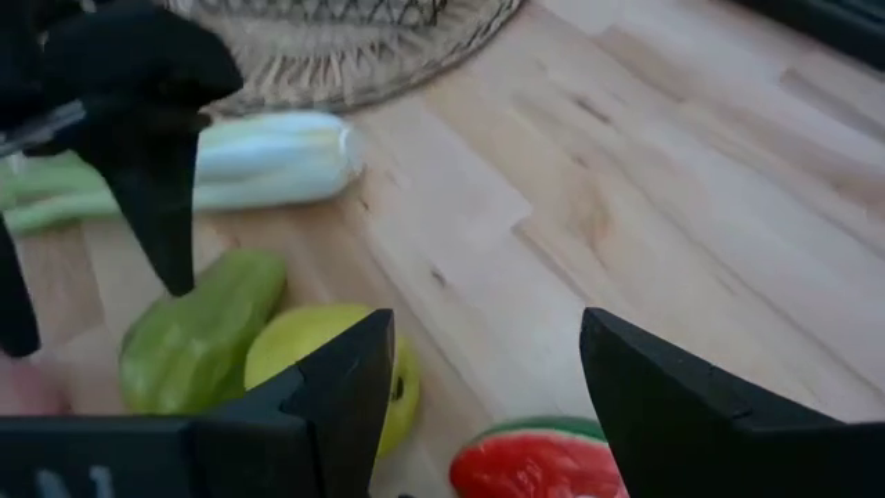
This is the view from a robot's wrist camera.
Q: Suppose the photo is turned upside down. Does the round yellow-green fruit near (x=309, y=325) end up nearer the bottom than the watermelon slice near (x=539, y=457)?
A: yes
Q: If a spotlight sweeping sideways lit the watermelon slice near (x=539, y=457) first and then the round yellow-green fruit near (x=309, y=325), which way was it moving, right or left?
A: left
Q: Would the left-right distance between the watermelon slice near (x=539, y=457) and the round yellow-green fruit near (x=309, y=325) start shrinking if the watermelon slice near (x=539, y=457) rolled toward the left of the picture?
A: yes
